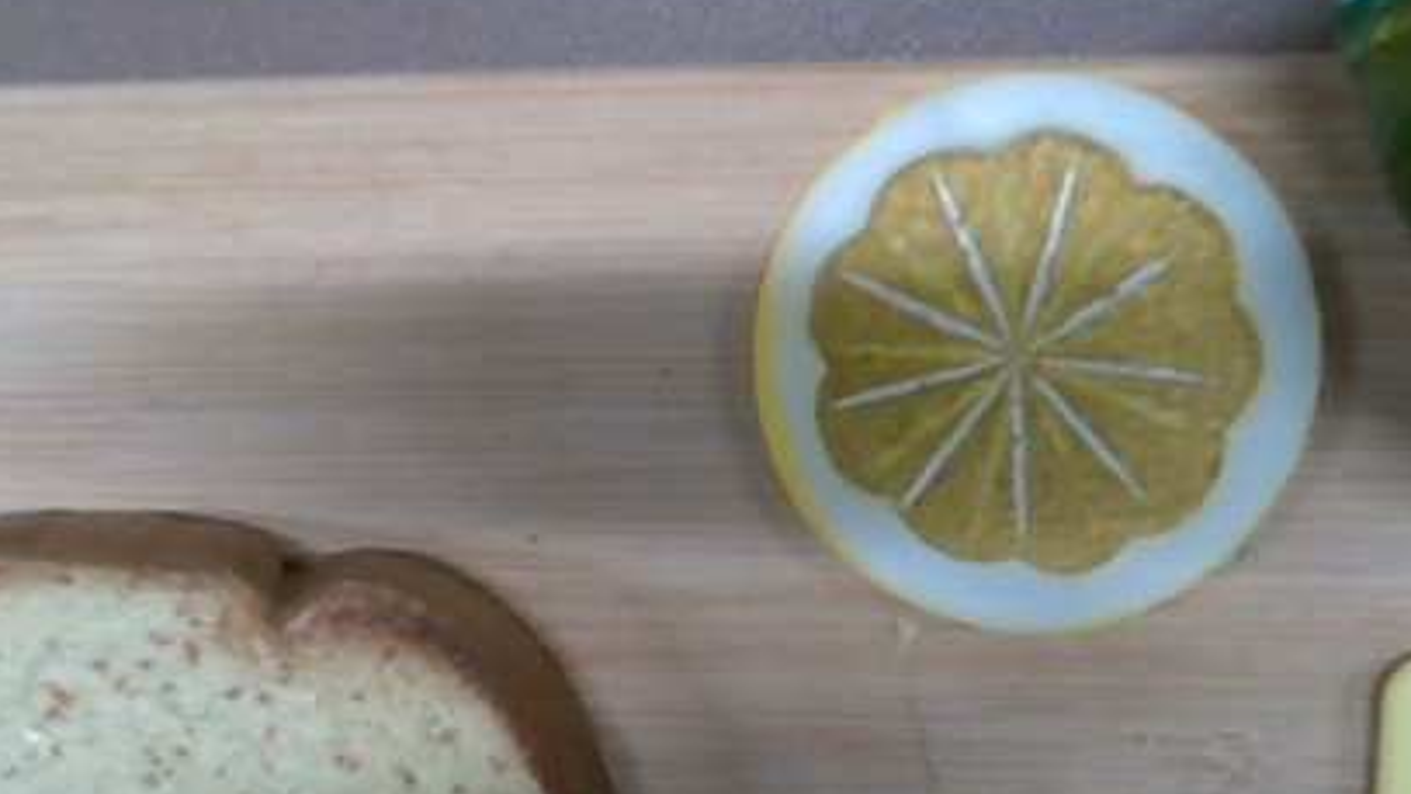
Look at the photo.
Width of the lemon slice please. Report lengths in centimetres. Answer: 5.8 centimeters.
